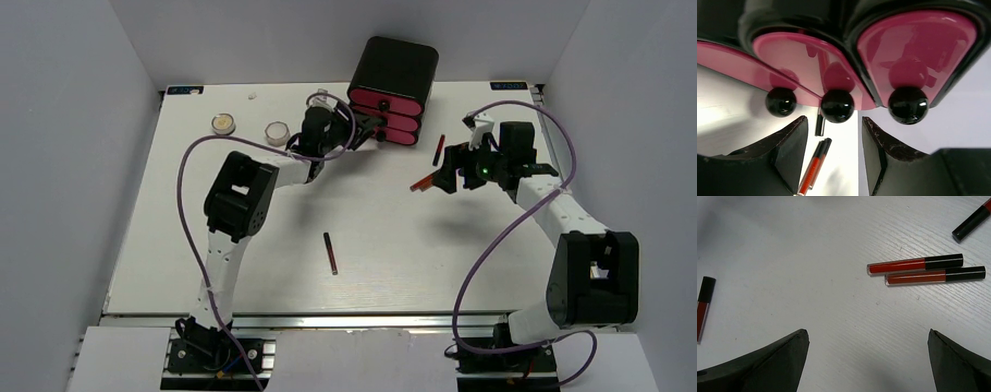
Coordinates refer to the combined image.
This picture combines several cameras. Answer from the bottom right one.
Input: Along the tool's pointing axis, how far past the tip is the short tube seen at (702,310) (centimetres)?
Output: 12.7 centimetres
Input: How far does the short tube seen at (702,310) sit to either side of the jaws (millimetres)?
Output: left 256 millimetres
